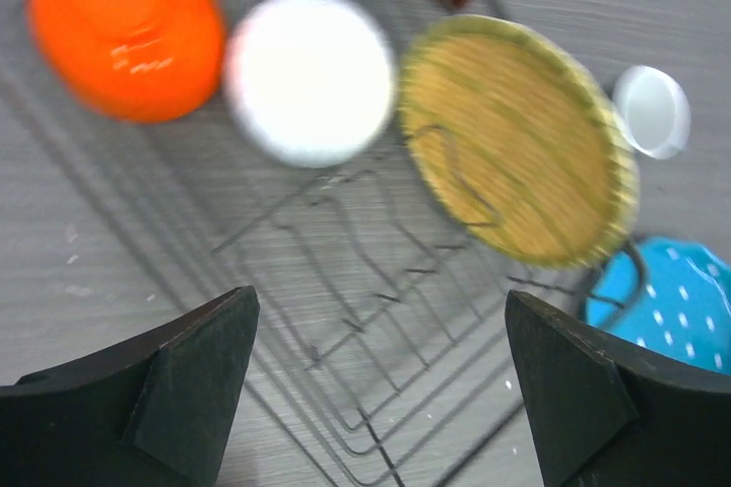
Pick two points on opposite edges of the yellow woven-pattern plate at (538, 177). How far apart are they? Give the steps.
Physical size ≈ 17.1 cm
Edges: (418, 40), (621, 243)
Apparent size = √((621 - 418)² + (243 - 40)²) = 287 px
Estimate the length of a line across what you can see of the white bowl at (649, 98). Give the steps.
Physical size ≈ 7.6 cm
Edges: (640, 65), (665, 159)
Apparent size = √((665 - 640)² + (159 - 65)²) = 97 px
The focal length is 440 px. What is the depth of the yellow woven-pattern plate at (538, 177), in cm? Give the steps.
Depth = focal length × physical size / apparent size = 440 × 17.1 / 287 = 26.2 cm
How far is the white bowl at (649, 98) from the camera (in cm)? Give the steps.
Depth = focal length × physical size / apparent size = 440 × 7.6 / 97 = 34.5 cm
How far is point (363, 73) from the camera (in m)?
0.276
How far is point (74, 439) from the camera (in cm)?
6.3
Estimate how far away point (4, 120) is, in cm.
28.4
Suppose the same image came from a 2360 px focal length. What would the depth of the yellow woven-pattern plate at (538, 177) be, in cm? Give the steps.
Depth = focal length × physical size / apparent size = 2360 × 17.1 / 287 = 140.6 cm
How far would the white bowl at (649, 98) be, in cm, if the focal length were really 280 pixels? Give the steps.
Depth = focal length × physical size / apparent size = 280 × 7.6 / 97 = 21.9 cm
